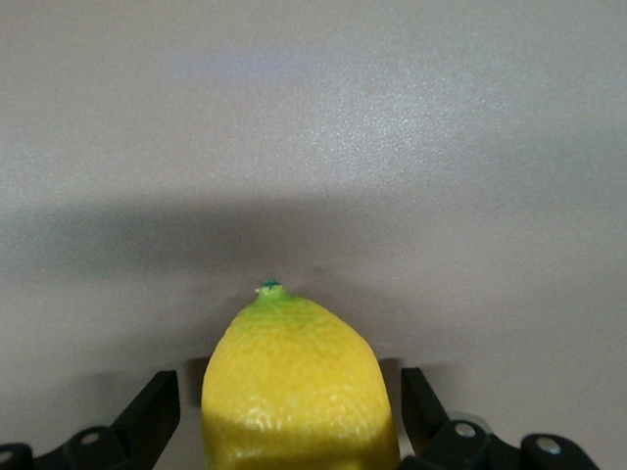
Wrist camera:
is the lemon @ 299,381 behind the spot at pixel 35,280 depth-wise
No

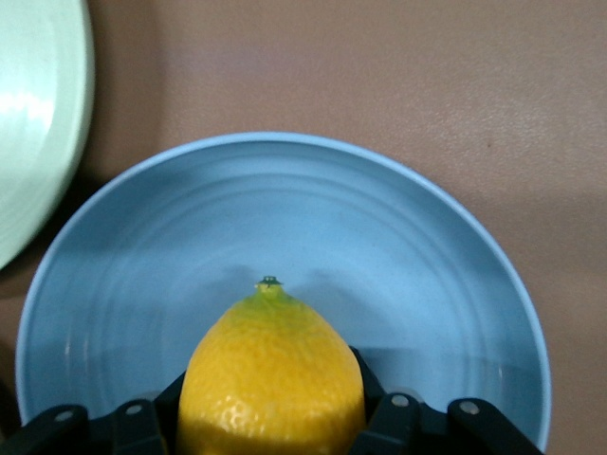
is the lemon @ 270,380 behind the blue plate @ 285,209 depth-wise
No

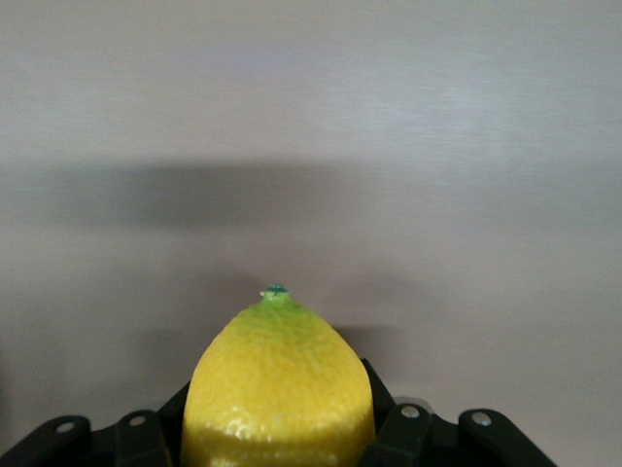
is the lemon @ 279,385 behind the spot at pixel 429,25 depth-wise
No

